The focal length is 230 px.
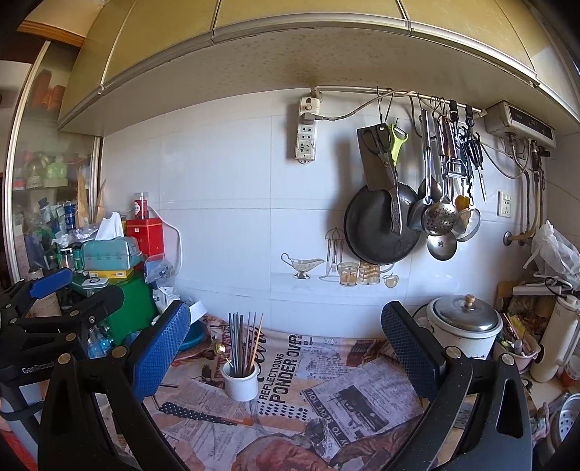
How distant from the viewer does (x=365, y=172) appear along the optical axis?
1.804 ft

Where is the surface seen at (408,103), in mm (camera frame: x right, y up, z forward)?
(368, 407, 546)

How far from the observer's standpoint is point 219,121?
66.6 centimetres

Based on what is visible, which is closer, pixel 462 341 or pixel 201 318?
pixel 462 341

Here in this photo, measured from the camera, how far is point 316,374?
57.4 centimetres

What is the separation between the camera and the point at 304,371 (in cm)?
59.0

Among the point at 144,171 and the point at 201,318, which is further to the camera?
the point at 144,171

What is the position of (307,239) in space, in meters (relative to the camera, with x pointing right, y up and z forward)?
(0.053, -0.013, 0.673)

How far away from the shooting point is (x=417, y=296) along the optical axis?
63.6 cm

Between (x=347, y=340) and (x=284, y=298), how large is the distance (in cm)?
25.4

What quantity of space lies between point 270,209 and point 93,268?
2.102ft

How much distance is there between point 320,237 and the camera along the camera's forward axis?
2.183 ft

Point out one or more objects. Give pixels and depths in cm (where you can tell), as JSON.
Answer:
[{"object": "small gold-coloured spoon", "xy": [217, 348]}, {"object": "newspaper-print cloth", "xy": [327, 394], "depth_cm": 48.9}, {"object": "rice cooker", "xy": [462, 324], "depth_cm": 41.5}, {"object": "cleaver", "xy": [375, 162], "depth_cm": 53.3}]

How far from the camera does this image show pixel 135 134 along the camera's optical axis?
73.4 cm

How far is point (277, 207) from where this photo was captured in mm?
675

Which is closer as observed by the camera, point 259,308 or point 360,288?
point 360,288

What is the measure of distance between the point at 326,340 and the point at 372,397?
253 millimetres

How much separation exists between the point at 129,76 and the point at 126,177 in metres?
0.51
